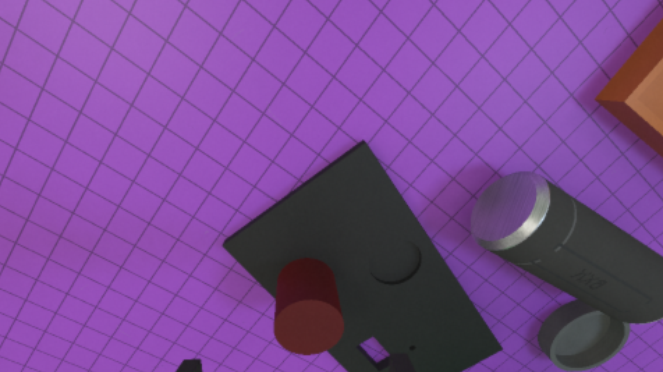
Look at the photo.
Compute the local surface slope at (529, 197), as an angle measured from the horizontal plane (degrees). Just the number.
88
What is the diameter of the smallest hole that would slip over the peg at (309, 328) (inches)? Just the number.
1.6
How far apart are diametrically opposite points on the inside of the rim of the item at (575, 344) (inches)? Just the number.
2.3
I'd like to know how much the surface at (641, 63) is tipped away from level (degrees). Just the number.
90
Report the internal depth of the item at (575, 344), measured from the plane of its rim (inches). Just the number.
0.5
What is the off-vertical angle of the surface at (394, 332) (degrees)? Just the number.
90
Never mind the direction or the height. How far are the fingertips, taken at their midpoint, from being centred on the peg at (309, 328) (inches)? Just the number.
1.2
